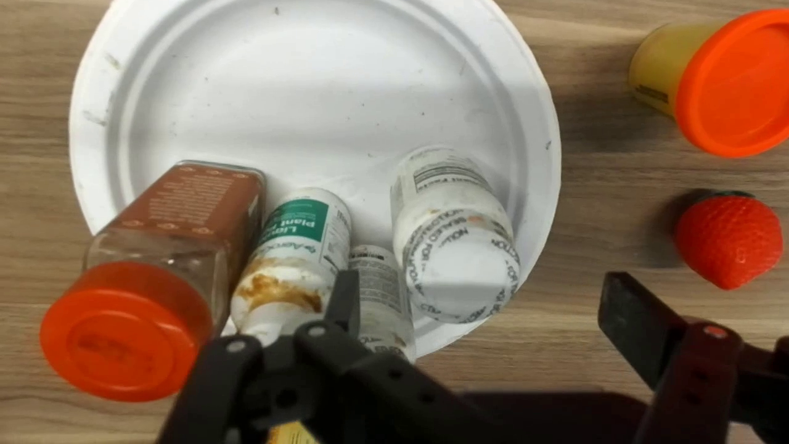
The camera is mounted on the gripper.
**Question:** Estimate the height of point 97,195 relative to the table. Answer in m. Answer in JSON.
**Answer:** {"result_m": 0.020}

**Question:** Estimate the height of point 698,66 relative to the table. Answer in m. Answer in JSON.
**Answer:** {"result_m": 0.053}

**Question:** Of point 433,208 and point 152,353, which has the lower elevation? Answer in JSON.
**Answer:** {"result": "point 433,208"}

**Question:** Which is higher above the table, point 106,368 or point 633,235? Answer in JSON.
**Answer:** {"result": "point 106,368"}

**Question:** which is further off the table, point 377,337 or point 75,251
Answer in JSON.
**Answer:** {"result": "point 377,337"}

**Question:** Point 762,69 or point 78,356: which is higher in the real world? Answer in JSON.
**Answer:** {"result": "point 78,356"}

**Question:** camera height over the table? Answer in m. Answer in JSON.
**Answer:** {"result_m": 0.212}

